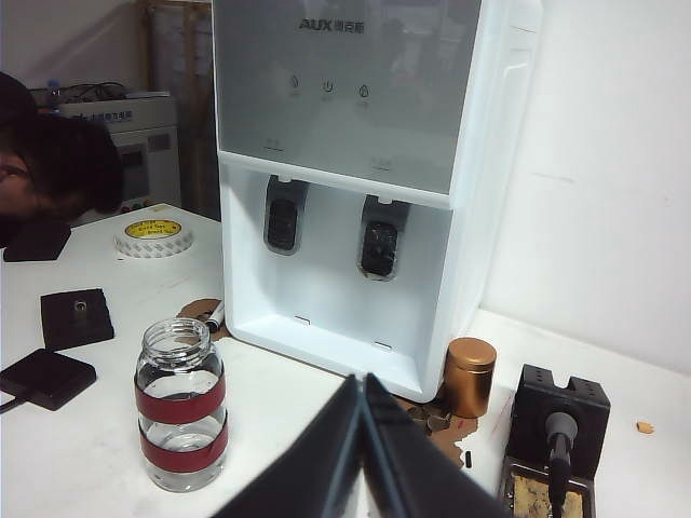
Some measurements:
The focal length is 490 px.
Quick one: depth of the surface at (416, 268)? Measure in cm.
45.8cm
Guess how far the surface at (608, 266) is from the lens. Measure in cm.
57.4cm
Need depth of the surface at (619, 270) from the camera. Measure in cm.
57.0cm
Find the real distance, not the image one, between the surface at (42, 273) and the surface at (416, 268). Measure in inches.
20.9in
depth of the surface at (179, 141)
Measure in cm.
217.3cm
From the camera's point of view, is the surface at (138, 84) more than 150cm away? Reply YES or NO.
YES
